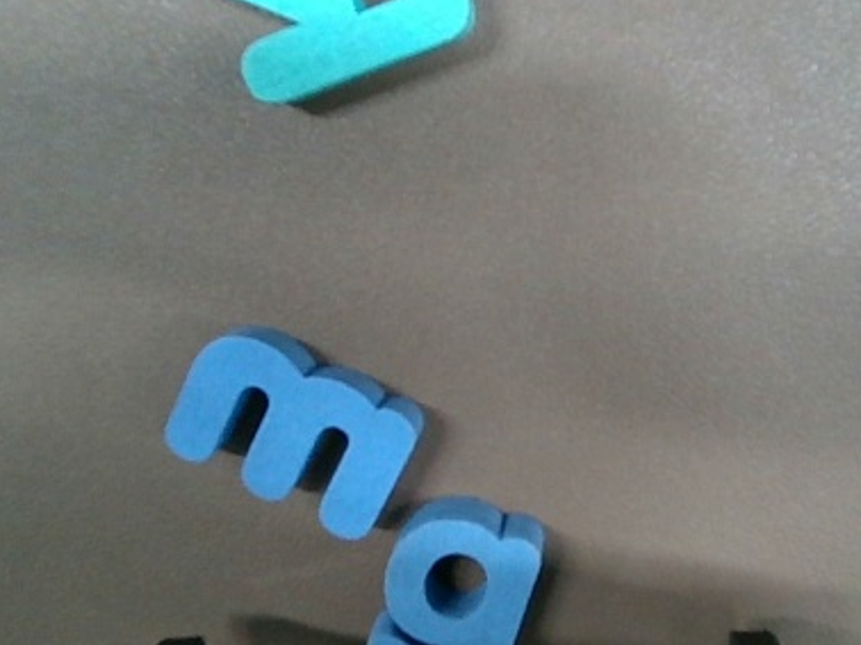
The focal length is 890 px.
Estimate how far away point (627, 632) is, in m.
0.150
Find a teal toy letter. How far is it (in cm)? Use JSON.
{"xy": [338, 37], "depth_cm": 12.3}
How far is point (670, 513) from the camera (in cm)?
14.5
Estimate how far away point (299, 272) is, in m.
0.139
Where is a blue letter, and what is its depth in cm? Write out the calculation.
Pixel: (440, 639)
Edges: (385, 573), (522, 621)
Size in pixels = sqrt((522 - 385)**2 + (621 - 573)**2) = 145 px
Actual size ~ 2.4 cm
Depth = focal length * actual size / size in pixels = 890 * 2.4 / 145 = 14.7 cm
